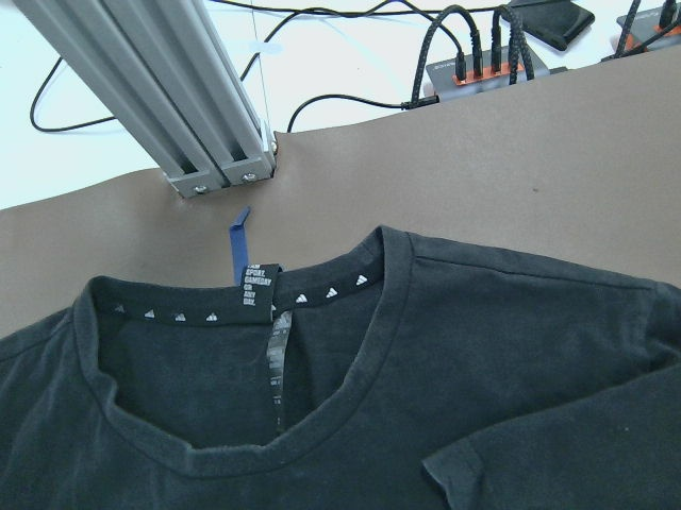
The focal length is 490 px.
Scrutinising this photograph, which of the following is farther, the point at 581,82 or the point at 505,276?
the point at 581,82

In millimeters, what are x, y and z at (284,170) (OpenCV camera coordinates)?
(-37, -54, 321)

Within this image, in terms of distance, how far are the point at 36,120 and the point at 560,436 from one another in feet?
1.878

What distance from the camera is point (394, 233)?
11.09 inches

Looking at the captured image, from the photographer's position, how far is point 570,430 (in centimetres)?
22.6

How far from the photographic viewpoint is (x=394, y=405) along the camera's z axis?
0.835ft

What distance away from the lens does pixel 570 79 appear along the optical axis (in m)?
0.319

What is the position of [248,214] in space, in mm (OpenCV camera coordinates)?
(-60, -25, 315)

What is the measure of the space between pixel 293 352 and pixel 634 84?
269mm

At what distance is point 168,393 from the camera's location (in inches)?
10.85

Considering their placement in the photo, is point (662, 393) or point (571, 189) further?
point (571, 189)

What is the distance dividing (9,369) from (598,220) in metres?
0.358

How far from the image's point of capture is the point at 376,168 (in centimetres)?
31.5

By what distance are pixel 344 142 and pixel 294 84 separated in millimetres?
197

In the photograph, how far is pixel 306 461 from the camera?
0.249m

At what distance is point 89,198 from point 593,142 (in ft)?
1.087

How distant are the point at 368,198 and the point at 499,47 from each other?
0.199 m

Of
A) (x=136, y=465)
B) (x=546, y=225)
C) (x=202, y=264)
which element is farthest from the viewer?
(x=202, y=264)

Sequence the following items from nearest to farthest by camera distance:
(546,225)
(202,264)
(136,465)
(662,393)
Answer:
(662,393) < (136,465) < (546,225) < (202,264)

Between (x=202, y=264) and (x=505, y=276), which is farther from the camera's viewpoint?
(x=202, y=264)

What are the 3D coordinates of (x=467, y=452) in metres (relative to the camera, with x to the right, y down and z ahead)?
(0.061, 0.097, 0.239)

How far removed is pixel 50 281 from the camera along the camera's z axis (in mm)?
322

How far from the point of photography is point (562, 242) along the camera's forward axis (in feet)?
0.917
